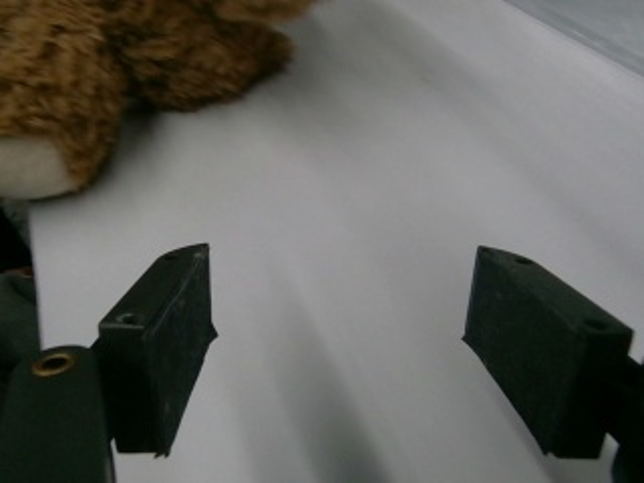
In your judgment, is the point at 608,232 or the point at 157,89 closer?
the point at 608,232

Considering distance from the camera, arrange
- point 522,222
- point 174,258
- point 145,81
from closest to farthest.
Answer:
1. point 174,258
2. point 522,222
3. point 145,81

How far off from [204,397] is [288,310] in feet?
0.142

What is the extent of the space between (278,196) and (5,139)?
0.124m

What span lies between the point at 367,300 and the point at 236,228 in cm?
6.8

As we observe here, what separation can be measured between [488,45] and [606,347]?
8.73 inches

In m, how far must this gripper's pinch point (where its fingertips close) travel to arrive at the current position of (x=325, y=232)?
0.075

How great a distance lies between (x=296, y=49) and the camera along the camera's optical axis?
0.884 ft

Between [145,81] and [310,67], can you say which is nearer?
[145,81]

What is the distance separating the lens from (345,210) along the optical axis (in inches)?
7.57

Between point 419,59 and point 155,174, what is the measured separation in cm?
15.7

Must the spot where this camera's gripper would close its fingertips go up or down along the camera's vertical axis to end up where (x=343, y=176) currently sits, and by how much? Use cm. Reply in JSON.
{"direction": "up", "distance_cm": 3.7}

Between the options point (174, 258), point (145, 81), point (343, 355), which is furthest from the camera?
point (145, 81)

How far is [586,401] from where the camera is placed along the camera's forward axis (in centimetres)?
7.0

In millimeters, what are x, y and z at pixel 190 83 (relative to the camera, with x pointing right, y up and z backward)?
(-71, 85, -230)

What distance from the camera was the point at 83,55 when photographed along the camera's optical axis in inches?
7.62

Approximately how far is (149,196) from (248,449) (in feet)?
0.430

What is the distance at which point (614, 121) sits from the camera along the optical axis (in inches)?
7.85

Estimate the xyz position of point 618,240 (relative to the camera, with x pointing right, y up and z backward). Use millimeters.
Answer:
(109, 0, -167)

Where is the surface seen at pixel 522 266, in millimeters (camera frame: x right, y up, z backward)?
(39, -5, -88)

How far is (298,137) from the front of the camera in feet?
0.732

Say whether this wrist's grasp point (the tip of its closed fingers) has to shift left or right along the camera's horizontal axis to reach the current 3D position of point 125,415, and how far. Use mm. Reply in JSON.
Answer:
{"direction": "left", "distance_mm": 34}

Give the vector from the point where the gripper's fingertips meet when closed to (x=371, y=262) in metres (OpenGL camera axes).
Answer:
(0.017, -0.002, -0.063)

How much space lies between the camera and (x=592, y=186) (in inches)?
7.17

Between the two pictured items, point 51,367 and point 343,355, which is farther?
point 343,355

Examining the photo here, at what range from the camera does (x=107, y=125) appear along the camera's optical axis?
0.209m

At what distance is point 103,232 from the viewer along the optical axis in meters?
0.203
